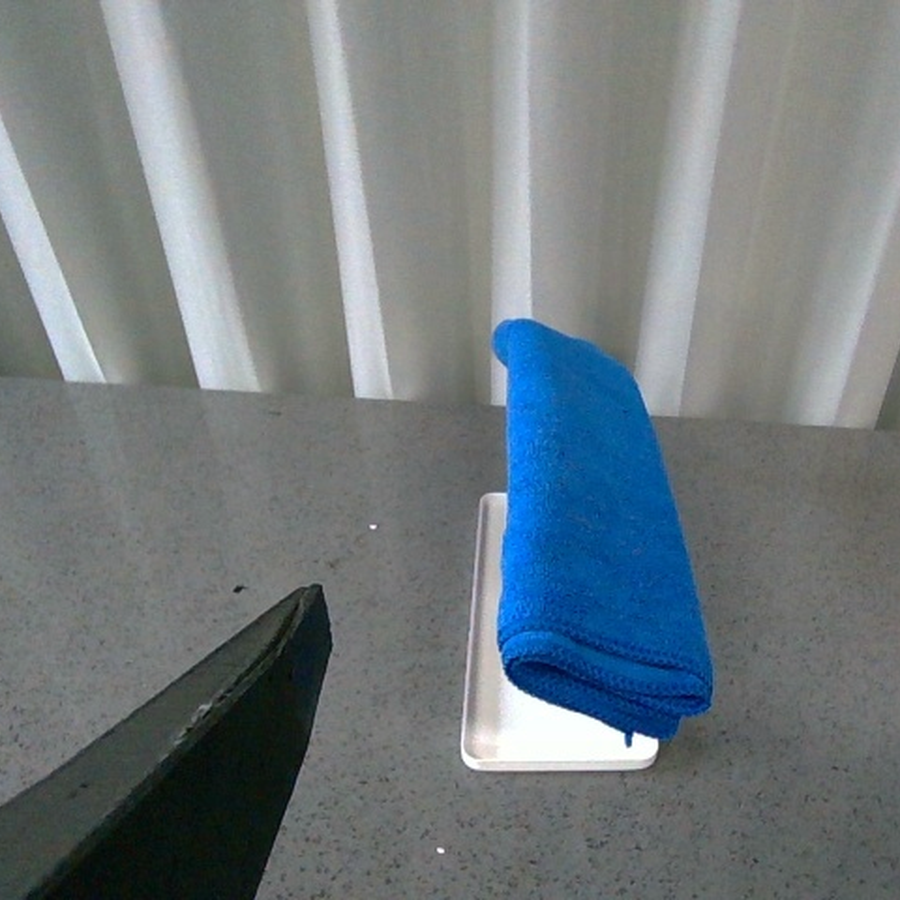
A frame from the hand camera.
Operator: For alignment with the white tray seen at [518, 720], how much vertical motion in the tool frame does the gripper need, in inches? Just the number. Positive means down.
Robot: 10.5
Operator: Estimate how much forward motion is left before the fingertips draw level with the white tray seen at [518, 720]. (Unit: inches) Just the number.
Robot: 8.4
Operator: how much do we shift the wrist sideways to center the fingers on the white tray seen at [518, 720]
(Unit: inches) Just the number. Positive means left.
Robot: 1.2
